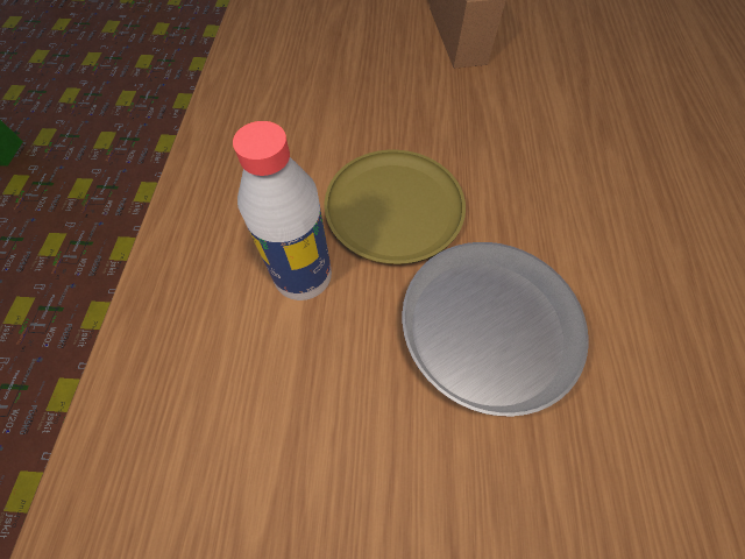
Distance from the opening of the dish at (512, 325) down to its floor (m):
0.021
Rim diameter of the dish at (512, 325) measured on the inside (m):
0.145
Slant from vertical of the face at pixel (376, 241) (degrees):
90
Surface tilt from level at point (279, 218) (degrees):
67
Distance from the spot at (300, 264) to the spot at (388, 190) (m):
0.154
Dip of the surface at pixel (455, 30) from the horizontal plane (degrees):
89
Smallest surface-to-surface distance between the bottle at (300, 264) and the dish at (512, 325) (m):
0.072
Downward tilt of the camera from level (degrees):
63
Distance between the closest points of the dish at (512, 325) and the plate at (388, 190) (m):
0.010
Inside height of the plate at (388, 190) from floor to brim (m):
0.009
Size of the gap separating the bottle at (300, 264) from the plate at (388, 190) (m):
0.018
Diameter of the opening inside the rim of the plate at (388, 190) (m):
0.133
